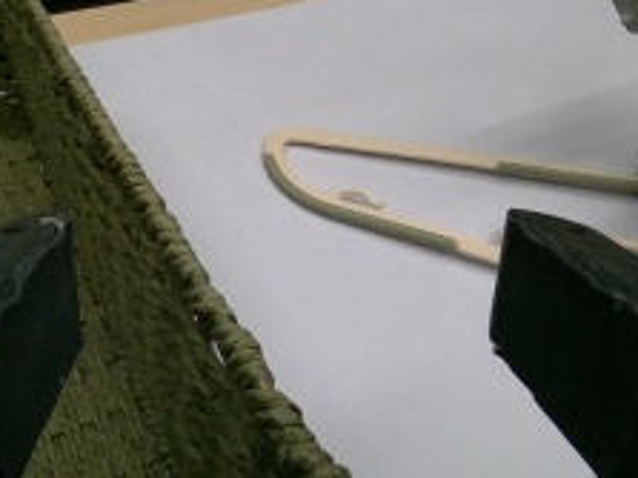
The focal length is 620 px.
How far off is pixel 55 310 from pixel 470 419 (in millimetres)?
201

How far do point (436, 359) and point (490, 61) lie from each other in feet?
0.95

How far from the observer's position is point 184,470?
7.75 inches

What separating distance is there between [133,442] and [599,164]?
0.32 meters

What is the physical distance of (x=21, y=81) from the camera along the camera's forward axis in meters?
0.32

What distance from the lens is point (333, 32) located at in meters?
0.49

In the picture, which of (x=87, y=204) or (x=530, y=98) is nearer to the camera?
(x=87, y=204)

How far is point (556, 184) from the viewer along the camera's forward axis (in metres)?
0.38

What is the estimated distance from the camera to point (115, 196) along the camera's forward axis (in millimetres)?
172

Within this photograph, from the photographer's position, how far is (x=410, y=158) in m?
0.38

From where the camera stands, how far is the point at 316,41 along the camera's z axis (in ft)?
1.56

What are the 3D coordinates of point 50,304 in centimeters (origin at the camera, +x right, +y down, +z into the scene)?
(-4.0, 1.0, 8.7)

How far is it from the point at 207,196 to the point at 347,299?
0.319ft

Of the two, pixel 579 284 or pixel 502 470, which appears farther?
pixel 502 470

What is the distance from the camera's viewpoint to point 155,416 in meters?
0.22

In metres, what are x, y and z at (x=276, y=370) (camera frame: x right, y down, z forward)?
(-0.018, 0.055, 0.255)

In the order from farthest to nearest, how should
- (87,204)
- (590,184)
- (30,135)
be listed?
(590,184) → (30,135) → (87,204)

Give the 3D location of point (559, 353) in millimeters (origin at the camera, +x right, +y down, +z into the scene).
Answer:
(34, 17, 93)

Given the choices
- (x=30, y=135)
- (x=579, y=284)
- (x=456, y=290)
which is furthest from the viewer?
(x=30, y=135)

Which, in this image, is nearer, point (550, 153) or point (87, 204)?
point (87, 204)

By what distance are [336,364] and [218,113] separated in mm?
196

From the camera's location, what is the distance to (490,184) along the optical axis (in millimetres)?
371

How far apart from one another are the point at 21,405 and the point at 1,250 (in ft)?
0.07
